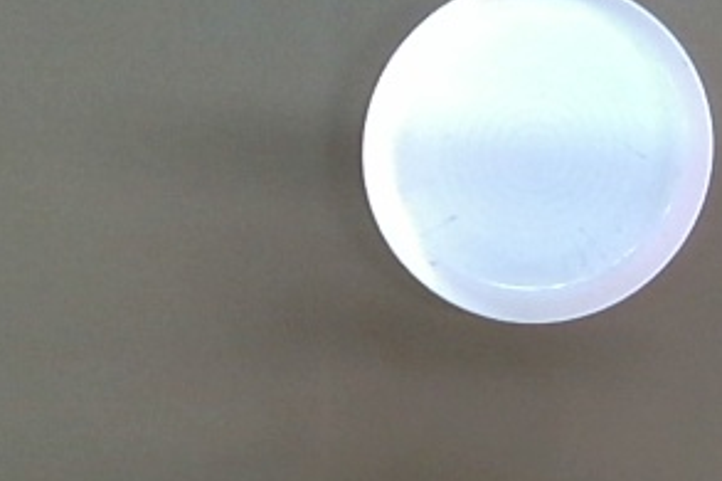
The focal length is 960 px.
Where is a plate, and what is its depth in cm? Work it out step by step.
Position in the image: (538, 154)
Opposite edges: (363, 149), (713, 149)
Size in the image = 713 - 363 = 350 px
Actual size ≈ 18.5 cm
Distance from the camera = focal length * actual size / size in the image = 960 * 18.5 / 350 = 50.7 cm
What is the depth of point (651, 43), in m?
0.490
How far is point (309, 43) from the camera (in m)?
0.497
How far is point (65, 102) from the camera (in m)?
0.502
